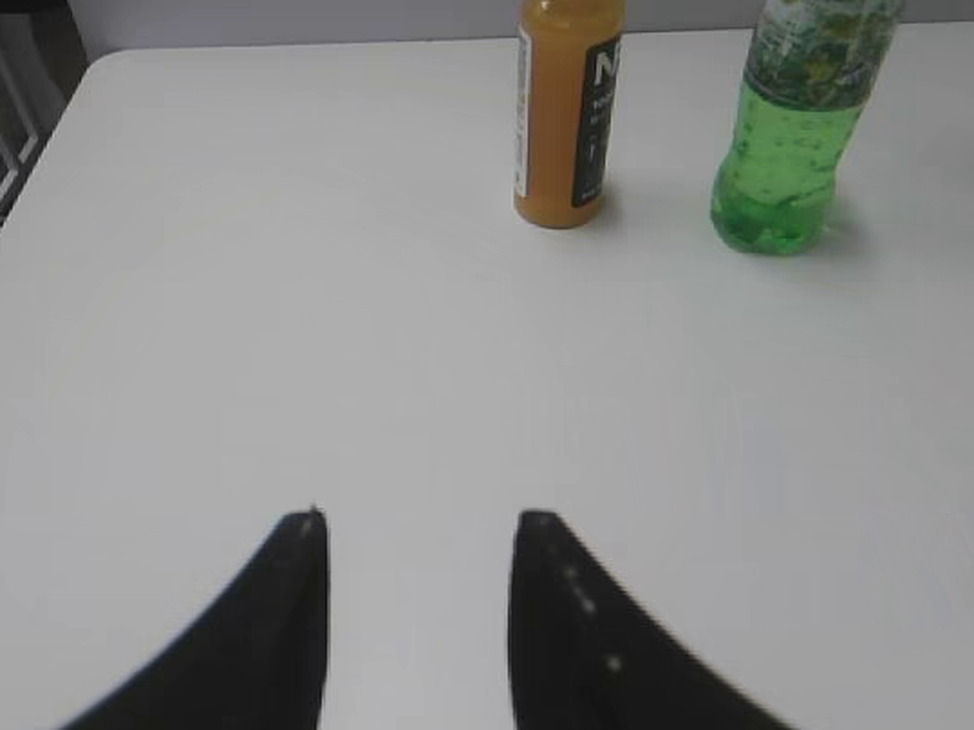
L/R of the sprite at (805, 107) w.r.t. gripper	right
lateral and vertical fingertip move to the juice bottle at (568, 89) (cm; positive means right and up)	[7.8, 3.6]
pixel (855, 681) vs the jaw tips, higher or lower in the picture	lower
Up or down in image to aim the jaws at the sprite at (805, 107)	up
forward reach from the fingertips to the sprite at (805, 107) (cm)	31.9
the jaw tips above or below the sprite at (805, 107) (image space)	below
